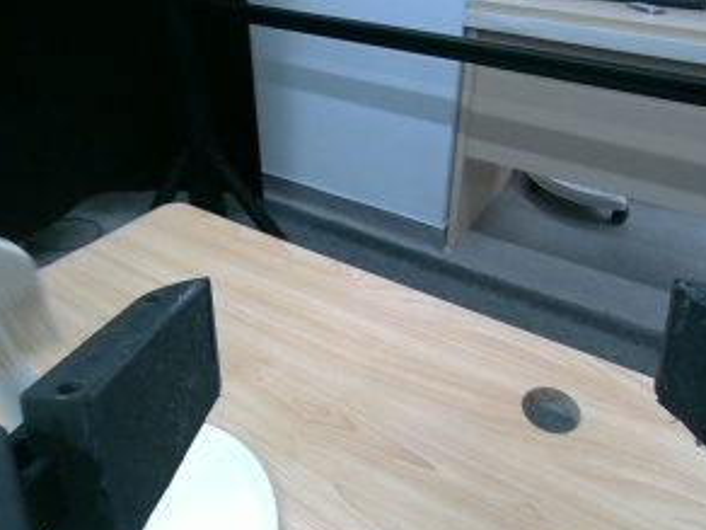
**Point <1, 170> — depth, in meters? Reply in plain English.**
Around 1.45 metres.

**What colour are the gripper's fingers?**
The gripper's fingers are black.

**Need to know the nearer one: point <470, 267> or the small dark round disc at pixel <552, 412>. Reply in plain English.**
The small dark round disc at pixel <552, 412> is closer to the camera.

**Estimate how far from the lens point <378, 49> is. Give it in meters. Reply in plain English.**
1.44 metres, roughly.

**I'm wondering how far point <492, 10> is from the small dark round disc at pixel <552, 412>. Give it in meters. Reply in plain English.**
It's about 1.08 metres.

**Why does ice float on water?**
Ice floats because it is less dense than liquid water.

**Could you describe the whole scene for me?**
Two gripper fingers frame a wood-grain tabletop that has a dark round spot on it and a pale, rounded object near the bottom edge. Beyond the table there is a dark horizontal bar, a grey floor and a light wooden desk. A very dark area fills the upper left, and part of a wheeled base can be seen under the desk.

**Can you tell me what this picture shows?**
It shows a robot gripper's view over a light wood-grain table, with a pale round object partly hidden behind one finger and office-style furniture in the background.

